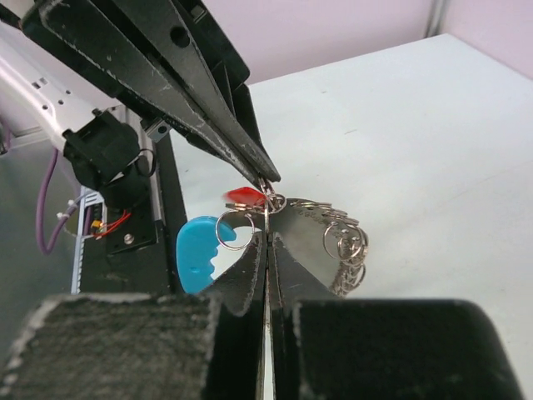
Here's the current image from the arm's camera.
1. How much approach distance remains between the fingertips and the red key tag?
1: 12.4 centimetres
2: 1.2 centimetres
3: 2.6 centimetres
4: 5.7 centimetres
3
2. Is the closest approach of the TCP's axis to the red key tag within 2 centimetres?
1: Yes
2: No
1
